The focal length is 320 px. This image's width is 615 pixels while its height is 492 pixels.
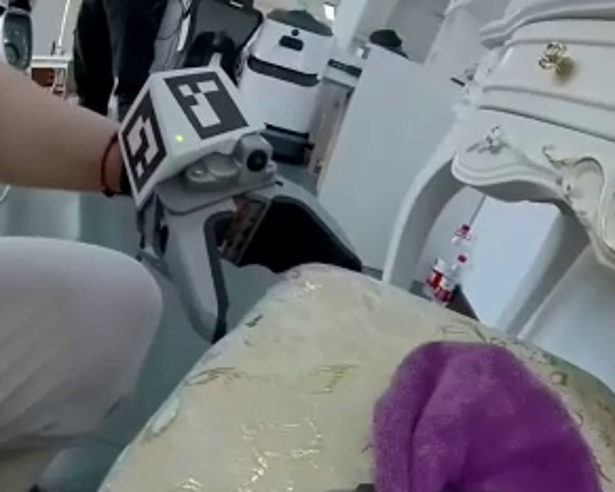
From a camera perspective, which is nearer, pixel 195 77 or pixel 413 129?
pixel 195 77

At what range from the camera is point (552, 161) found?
0.228 m

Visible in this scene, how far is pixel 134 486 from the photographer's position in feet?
0.298

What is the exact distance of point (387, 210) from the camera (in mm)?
1188

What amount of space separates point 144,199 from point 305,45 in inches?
96.95

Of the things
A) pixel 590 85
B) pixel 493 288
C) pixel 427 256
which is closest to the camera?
pixel 590 85

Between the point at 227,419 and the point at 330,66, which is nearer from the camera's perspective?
the point at 227,419

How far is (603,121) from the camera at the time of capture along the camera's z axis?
0.188 m

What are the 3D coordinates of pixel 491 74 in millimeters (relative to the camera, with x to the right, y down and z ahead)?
(223, -243, 372)

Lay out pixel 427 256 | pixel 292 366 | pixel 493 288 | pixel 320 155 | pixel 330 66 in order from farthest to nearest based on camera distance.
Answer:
pixel 320 155 > pixel 427 256 > pixel 330 66 > pixel 493 288 > pixel 292 366

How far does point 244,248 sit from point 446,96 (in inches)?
39.73

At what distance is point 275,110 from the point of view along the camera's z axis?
2.516 meters

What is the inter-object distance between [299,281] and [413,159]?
1.008 m

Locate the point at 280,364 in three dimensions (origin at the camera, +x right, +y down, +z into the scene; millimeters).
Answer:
(-15, 56, 150)

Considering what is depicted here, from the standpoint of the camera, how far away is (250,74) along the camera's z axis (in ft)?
7.950

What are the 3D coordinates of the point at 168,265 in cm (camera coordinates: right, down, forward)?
(-9.4, 1.0, 22.2)

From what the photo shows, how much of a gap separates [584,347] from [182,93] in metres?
0.768

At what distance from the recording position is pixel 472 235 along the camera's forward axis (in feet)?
3.625

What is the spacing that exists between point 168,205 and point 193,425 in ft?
0.481

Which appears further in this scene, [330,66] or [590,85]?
[330,66]

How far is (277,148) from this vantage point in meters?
2.567

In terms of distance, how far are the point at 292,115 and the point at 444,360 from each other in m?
2.630

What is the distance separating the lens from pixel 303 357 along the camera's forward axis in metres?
0.156
